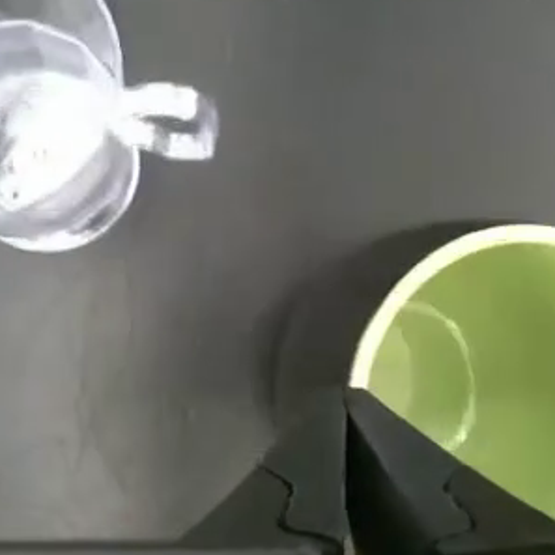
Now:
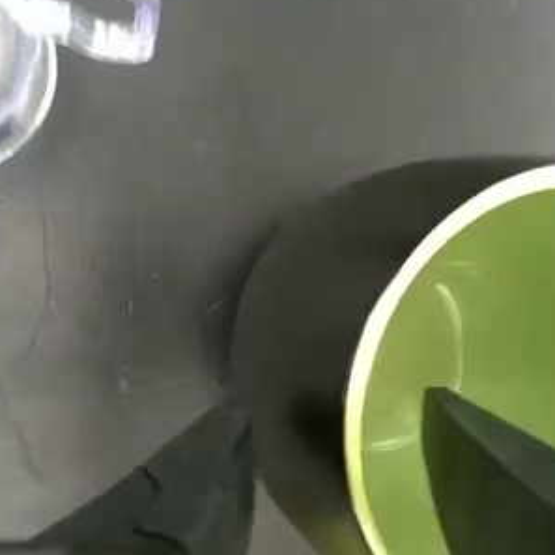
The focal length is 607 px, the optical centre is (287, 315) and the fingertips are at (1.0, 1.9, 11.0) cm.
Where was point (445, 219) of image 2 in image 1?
[411, 271]
